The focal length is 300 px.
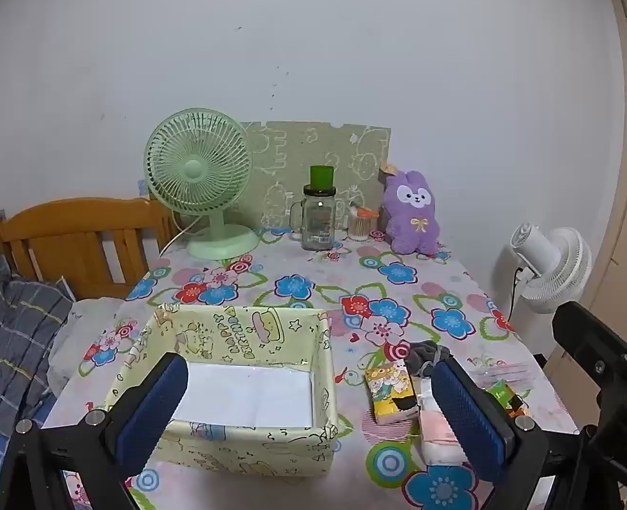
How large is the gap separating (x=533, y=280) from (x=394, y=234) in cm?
49.7

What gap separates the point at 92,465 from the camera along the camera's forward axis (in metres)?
0.040

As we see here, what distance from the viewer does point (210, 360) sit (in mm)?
336

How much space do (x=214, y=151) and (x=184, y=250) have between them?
283 millimetres

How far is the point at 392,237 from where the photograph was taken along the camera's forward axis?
0.692 metres

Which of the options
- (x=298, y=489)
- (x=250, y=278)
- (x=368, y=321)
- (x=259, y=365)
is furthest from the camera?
(x=250, y=278)

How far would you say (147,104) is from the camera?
620mm

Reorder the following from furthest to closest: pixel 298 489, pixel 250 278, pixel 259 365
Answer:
pixel 250 278
pixel 259 365
pixel 298 489

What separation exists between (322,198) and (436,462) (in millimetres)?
535

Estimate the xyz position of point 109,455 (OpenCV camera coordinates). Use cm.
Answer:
(-5.2, 5.0, 4.8)

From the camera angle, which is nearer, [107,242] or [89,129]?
[89,129]

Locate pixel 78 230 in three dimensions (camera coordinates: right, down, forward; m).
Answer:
(-0.747, -0.090, 0.717)

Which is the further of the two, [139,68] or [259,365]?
[139,68]

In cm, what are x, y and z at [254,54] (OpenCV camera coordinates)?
(-14.0, -49.4, 59.4)

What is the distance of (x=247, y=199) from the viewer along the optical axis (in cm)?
76.3

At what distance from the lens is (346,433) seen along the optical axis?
276 millimetres

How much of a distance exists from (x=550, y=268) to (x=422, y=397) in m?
0.683

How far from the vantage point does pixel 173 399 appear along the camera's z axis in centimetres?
8.8

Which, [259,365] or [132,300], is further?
[132,300]

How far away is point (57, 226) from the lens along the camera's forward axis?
2.302 ft

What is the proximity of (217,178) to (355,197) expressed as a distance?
390mm

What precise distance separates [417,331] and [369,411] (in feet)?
0.569

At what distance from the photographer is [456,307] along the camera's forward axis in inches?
19.36
